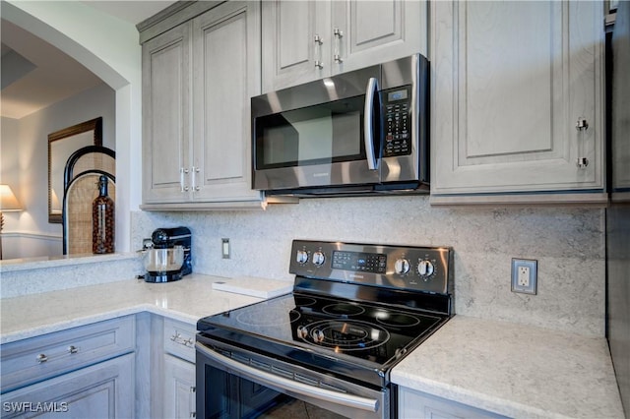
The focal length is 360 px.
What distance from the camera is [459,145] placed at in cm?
109

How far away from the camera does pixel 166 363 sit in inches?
60.4

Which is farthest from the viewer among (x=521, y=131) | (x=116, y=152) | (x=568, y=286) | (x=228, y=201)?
(x=116, y=152)

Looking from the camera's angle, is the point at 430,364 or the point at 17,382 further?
the point at 17,382

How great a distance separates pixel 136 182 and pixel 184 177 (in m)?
0.51

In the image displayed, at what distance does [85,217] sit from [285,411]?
237cm

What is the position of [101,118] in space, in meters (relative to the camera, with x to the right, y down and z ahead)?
(-1.91, -0.81, 3.24)

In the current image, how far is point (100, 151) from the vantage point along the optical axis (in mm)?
2902

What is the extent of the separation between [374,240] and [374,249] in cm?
8

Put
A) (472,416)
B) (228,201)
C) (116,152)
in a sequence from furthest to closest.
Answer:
(116,152) → (228,201) → (472,416)

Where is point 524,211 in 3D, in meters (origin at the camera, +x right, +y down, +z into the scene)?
(0.72, 0.01, 1.25)

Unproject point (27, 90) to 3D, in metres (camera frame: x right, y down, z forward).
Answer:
(-2.88, -1.19, 3.62)

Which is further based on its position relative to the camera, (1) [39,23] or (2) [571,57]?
(1) [39,23]

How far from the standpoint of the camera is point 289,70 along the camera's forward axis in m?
1.49

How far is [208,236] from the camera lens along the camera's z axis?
2.23m

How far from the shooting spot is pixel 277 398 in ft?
3.55

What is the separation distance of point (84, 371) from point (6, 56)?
135 inches

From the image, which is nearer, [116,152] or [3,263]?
[3,263]

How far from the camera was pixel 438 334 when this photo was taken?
1150 mm

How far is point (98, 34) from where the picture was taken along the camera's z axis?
2.06 m

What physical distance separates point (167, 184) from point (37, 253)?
3282 millimetres

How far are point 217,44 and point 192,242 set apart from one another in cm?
119

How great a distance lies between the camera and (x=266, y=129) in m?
1.54
